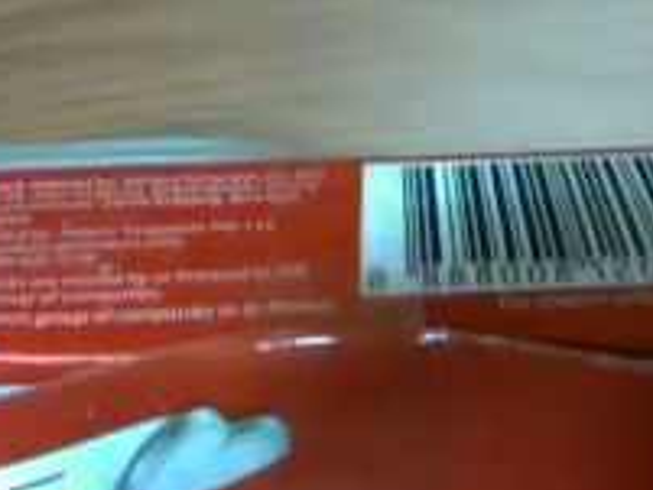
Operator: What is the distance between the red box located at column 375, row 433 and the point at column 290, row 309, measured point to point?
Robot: Around 1 cm.
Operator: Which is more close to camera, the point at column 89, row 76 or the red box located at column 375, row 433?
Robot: The red box located at column 375, row 433.
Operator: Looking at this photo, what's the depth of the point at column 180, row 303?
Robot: Around 7 cm.
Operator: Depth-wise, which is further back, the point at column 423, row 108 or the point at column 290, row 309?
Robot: The point at column 423, row 108.
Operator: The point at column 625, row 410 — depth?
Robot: Around 7 cm.
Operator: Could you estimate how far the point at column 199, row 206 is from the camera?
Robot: Around 8 cm.
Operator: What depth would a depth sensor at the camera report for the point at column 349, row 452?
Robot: Around 7 cm.
